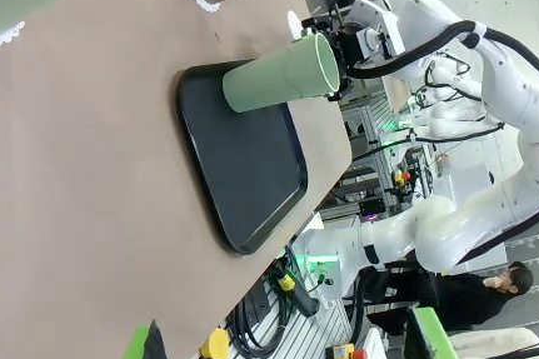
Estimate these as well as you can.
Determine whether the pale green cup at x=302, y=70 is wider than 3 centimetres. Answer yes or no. yes
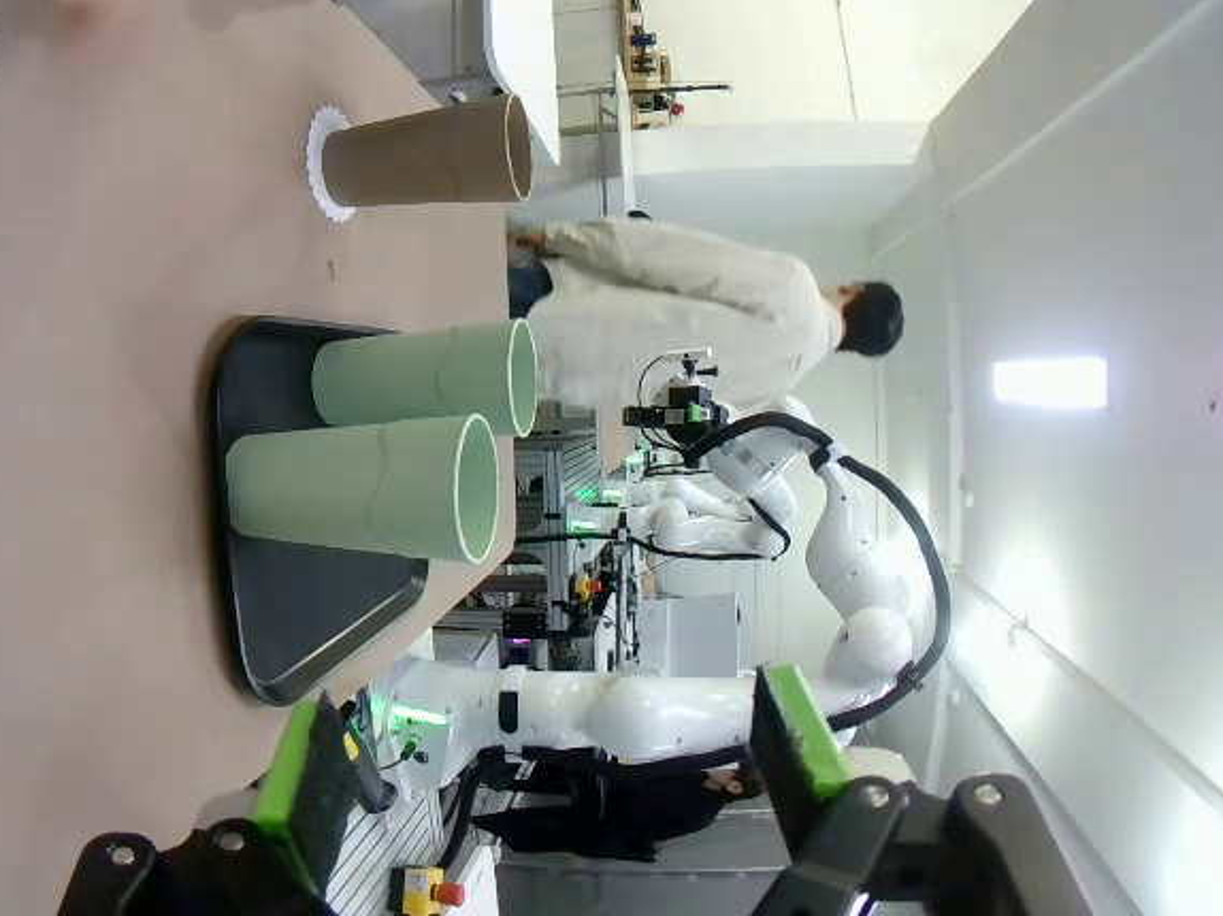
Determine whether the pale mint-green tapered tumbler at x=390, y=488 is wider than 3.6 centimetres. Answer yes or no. yes
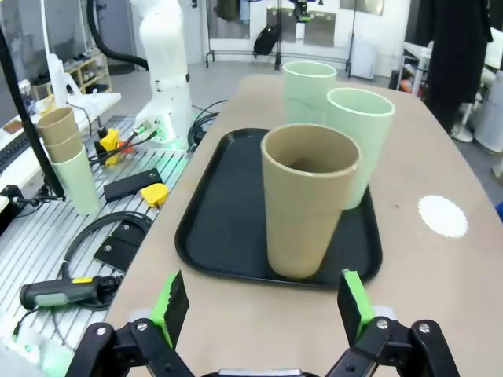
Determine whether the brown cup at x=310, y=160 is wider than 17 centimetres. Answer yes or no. no
